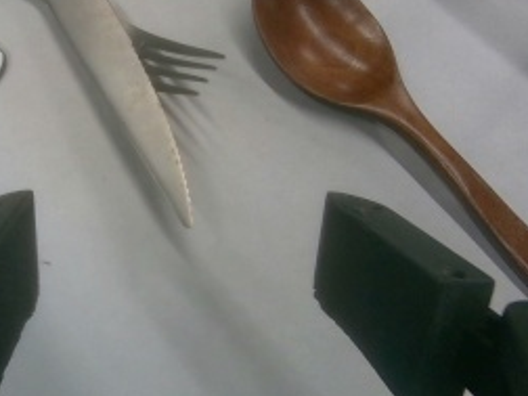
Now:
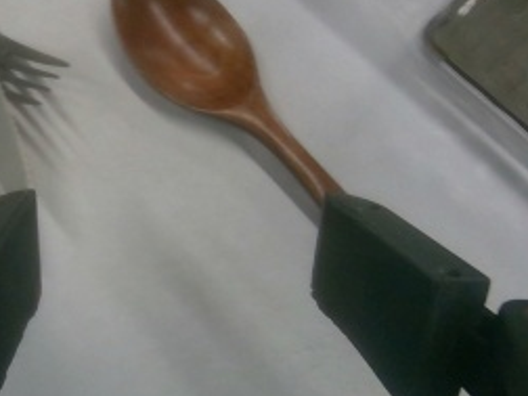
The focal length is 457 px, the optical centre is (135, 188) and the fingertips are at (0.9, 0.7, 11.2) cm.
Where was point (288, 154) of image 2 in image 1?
[429, 147]
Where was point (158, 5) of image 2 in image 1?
out of view
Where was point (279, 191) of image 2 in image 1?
[414, 183]
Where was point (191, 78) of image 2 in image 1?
[328, 72]
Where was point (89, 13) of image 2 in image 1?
[220, 7]
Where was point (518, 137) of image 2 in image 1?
out of view
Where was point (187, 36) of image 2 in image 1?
[325, 30]
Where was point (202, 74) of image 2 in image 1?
[339, 68]
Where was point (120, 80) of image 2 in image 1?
[254, 73]
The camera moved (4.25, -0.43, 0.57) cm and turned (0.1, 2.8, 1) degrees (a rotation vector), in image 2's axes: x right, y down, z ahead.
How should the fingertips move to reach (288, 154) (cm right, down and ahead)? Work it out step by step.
In image 1: (429, 147)
Lens distortion: small
Without the rotation = (429, 147) rotated by (-0.1, -2.8, -1) degrees = (398, 144)
Disparity in x = 398 − 288 = 110 px
Pixels from centre = 398 − 135 = 263 px
Depth = (focal length × move right − pixels from centre × move ahead) / disparity = (457 × 4.25 − 263 × 0.57) / 110 = (1942.25 − 149.91) / 110 = 1792.34 / 110 = 16.3 cm
Right of the camera = (x − centre x) × depth / focal length = (288 − 135) × 16.3 / 457 = 5.5 cm
Down from the camera = (y − centre y) × depth / focal length = (154 − 188) × 16.3 / 457 = -1.2 cm
From the fingertips = (right, down, depth) − fingertips = (5.5, -1.2, 16.3) − (0.9, 0.7, 11.2) = (4.6, -1.9, 5.1) cm
Would closing now pinch that exact spot? no
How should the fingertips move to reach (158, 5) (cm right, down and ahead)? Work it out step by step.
In image 1: out of view, so can't triangulate
Depth by eye ≈ 16.3 cm
Right of the camera = (x − centre x) × depth / focal length = (158 − 135) × 16.3 / 457 = 0.8 cm
Down from the camera = (y − centre y) × depth / focal length = (5 − 188) × 16.3 / 457 = -6.5 cm
From the fingertips = (right, down, depth) − fingertips = (0.8, -6.5, 16.3) − (0.9, 0.7, 11.2) = (-0.1, -7.2, 5.1) cm
Would closing now pinch that exact spot? no
